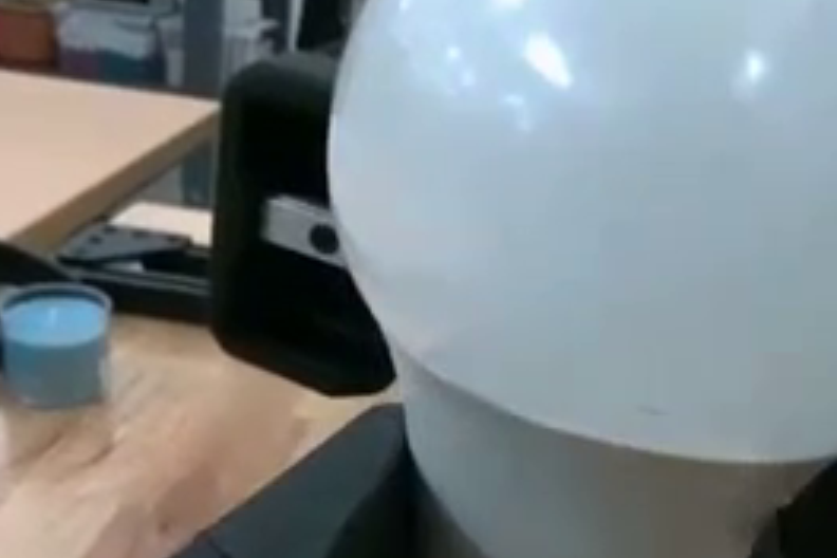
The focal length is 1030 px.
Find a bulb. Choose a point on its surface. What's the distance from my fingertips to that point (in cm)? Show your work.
Where the fingertips would meet: at (601, 451), depth ≈ 11.0 cm
Bulb: at (683, 156), depth ≈ 6.7 cm
Forward = object depth - fingertip depth = 6.7 - 11.0 = -4.3 cm
Right of the fingertips ≈ 0.1 cm
Down from the fingertips ≈ -2.7 cm
Straight-line distance = √(forward² + right² + down²) = √((-4.3)² + 0.1² + (-2.7)²) = 5.1 cm
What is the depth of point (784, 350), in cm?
7.0
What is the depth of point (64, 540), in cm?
39.9
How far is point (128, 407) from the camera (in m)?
0.498
